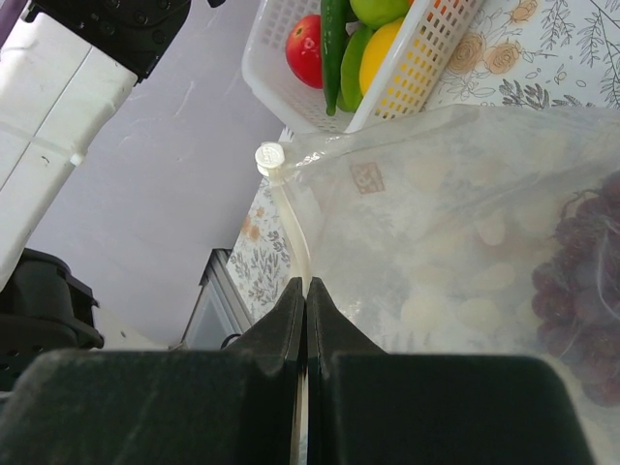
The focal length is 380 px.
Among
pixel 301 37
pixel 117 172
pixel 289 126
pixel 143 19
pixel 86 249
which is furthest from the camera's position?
pixel 86 249

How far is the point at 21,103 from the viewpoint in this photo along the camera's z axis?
196mm

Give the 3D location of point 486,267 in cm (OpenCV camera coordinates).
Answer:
(14.9, 2.6, 32.1)

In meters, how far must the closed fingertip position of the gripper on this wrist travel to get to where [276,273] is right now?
0.439

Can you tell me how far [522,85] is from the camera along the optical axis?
0.320m

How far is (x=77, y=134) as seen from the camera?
217 millimetres

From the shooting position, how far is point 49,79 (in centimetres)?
19.5

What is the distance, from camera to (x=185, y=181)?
2.055 ft

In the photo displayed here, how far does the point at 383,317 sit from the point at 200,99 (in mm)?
408

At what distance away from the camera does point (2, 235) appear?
0.762ft

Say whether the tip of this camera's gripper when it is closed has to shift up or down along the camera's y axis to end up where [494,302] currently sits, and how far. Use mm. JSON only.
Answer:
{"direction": "down", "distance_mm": 36}

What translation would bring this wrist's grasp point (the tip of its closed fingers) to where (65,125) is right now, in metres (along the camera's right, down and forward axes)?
(-0.136, -0.082, 0.062)

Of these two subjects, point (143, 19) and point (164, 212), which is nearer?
point (143, 19)

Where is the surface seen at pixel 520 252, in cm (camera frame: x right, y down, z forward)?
(16.9, 1.3, 30.4)

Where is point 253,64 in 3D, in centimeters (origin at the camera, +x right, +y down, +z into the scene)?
(-7.3, -22.1, 48.6)

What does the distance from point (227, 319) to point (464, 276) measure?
481 millimetres

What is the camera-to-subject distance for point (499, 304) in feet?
1.030

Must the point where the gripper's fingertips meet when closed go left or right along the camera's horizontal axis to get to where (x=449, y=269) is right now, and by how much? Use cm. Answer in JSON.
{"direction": "right", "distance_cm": 12.6}

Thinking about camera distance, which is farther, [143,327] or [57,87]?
[143,327]

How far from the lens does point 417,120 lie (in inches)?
14.01

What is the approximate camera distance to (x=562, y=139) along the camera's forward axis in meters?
0.292

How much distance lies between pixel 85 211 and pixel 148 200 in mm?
93

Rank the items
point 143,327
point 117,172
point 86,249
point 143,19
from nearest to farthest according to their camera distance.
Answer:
1. point 143,19
2. point 117,172
3. point 86,249
4. point 143,327

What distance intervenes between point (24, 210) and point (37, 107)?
6.8cm

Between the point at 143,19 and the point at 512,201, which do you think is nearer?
the point at 143,19

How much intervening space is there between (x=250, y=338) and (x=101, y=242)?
0.632 m

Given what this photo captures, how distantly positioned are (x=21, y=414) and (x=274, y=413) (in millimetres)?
29
